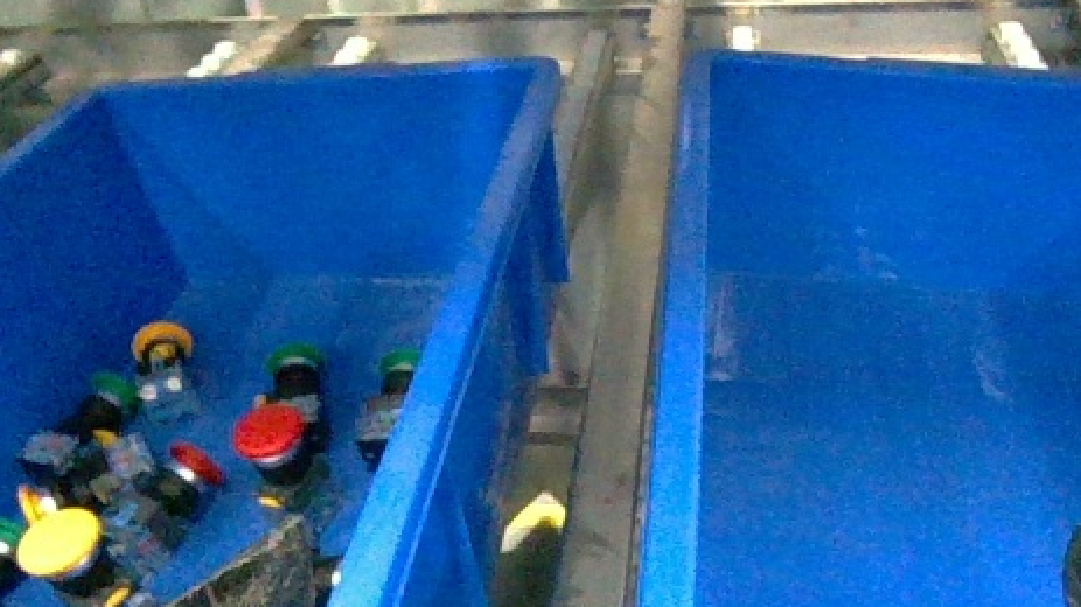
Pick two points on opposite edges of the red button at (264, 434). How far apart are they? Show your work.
True size ≈ 3.9 cm
Edge pixels: (244, 455), (293, 406)
Size in the image = √((293 − 244)² + (455 − 406)²) = 69 px
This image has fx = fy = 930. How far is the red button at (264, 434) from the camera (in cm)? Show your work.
Depth = focal length × true size ÷ size in the image = 930 × 3.9 ÷ 69 = 52.6 cm
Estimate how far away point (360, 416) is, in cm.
57.2
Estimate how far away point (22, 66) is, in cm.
99.7
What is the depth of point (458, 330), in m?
0.405
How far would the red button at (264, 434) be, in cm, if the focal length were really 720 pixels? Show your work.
Depth = focal length × true size ÷ size in the image = 720 × 3.9 ÷ 69 = 40.7 cm
